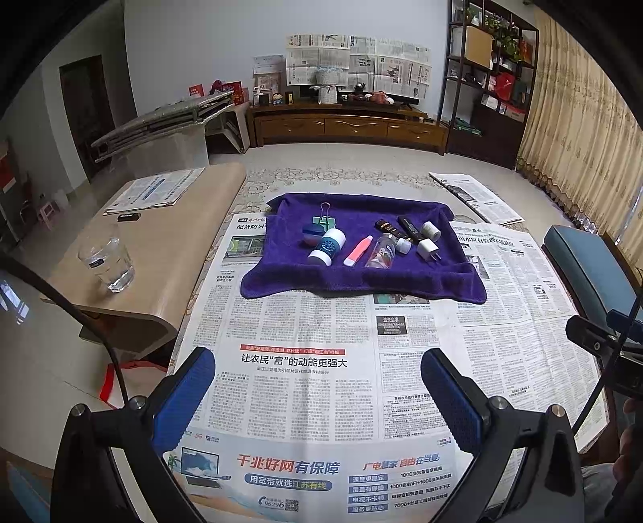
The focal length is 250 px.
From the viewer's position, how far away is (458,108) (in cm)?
186.6

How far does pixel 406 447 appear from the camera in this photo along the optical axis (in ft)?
0.717

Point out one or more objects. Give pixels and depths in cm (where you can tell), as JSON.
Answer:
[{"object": "pink tube", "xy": [358, 250], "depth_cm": 40.2}, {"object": "purple cloth", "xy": [362, 278], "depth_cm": 34.7}, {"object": "white tape roll", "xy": [431, 230], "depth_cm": 42.0}, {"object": "tan side table", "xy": [173, 250], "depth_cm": 37.0}, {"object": "green binder clip", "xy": [324, 219], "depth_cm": 44.6}, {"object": "clear bottle", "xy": [382, 252]}]

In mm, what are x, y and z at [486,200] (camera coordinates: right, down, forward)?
(495, -236, 578)

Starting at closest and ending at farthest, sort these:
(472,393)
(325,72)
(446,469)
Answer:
(472,393) → (446,469) → (325,72)

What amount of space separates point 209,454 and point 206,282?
0.874 feet

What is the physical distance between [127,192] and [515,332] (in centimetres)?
97.5

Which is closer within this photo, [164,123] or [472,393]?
[472,393]

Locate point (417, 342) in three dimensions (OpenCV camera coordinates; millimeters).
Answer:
(134, 84, 308)

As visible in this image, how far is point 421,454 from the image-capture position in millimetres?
211

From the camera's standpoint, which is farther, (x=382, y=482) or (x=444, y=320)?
(x=444, y=320)

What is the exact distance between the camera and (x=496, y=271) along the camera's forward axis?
1.291ft

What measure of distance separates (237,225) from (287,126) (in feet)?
6.026

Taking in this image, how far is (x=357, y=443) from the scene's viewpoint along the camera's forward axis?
227 millimetres

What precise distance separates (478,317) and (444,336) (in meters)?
0.079

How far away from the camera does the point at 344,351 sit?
0.304 m

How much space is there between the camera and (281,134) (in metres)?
1.896

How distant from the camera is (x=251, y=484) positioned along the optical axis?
19.2cm
